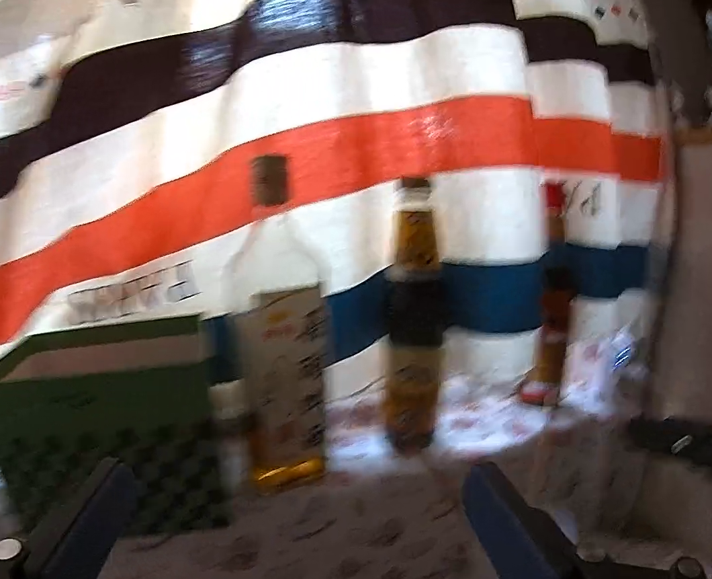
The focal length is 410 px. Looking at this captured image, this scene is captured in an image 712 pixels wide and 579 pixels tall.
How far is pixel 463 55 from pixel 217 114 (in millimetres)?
210

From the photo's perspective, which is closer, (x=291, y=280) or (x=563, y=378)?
(x=291, y=280)

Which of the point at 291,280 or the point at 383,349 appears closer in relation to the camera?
the point at 291,280

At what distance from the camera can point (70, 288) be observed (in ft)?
0.96

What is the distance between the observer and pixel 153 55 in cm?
25.6

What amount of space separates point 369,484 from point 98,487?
0.27 m

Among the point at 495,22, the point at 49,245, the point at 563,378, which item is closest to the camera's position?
the point at 49,245

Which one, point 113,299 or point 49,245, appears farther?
point 113,299

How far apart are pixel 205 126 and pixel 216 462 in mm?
258

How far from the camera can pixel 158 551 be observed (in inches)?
9.56

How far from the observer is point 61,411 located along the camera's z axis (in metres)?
0.20

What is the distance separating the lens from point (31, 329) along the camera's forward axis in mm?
268

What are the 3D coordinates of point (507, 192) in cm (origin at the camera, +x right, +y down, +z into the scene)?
(12.6, -8.2, 32.1)

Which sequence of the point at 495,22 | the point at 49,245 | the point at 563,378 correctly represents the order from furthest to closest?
the point at 563,378, the point at 495,22, the point at 49,245

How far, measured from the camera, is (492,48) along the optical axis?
0.30 metres

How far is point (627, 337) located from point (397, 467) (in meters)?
0.37

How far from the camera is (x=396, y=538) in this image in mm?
325

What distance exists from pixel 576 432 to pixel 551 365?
3.29 inches

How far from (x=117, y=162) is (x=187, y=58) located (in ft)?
0.35

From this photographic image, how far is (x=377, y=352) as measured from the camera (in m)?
0.38

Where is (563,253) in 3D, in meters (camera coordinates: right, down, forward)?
(0.234, -0.046, 0.423)

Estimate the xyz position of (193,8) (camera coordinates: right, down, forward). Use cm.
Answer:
(-12.3, -24.5, 27.2)

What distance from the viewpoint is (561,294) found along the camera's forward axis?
1.392 feet
